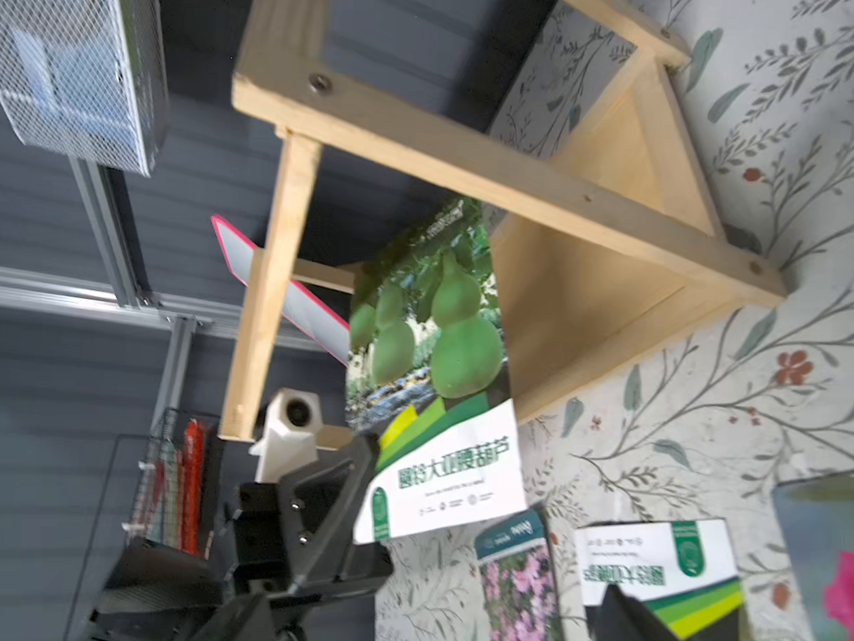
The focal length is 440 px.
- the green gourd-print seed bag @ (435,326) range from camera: 0.25 m.
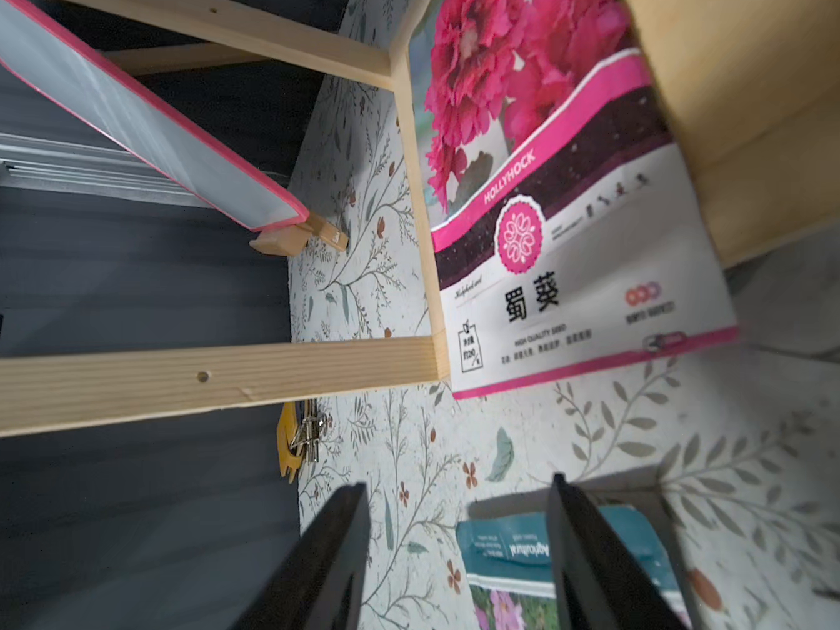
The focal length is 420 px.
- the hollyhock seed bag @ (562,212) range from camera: 0.13 m.
